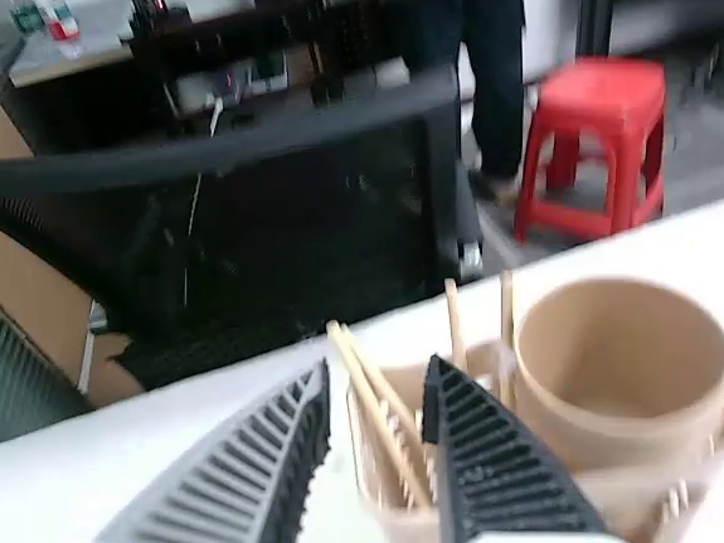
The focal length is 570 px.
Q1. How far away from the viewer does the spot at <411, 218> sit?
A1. It's 54 cm away.

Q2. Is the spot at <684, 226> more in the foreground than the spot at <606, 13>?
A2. Yep.

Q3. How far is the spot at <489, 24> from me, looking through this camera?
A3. I'd say 140 cm.

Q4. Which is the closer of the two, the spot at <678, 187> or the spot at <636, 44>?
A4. The spot at <678, 187>, I think.

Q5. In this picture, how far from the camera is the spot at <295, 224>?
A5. About 53 cm from the camera.

